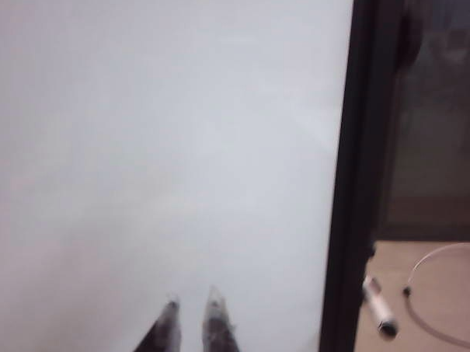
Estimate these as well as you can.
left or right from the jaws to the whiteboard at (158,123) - left
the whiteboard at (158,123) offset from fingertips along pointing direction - 25 centimeters
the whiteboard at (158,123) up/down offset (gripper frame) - down by 6 centimeters
